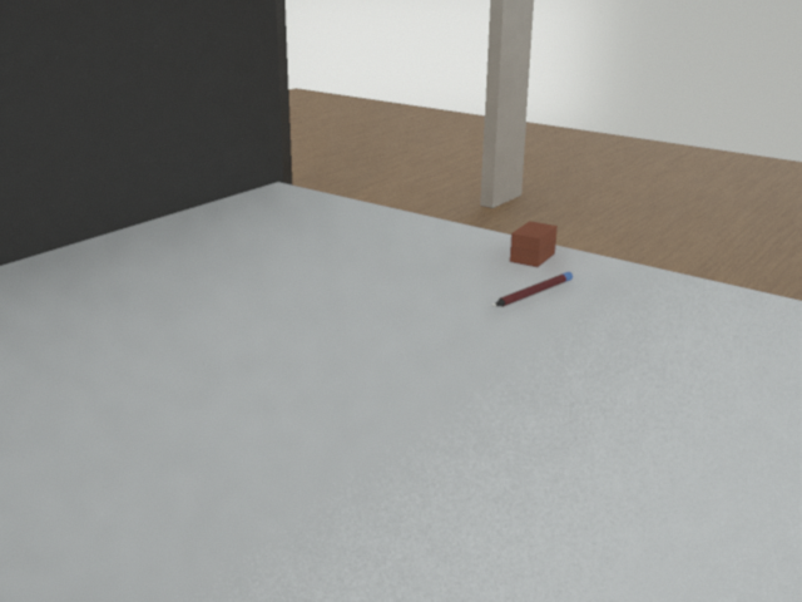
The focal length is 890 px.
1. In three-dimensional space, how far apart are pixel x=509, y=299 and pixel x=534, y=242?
About 13 cm.
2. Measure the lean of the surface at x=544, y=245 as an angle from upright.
About 1°.
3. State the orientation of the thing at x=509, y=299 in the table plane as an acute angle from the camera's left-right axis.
About 43°.
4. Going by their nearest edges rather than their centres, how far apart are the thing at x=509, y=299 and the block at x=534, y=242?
About 4 cm.
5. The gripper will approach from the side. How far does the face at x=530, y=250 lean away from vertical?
About 0°.
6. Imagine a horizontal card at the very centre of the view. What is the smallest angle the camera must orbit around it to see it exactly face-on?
About 67°.
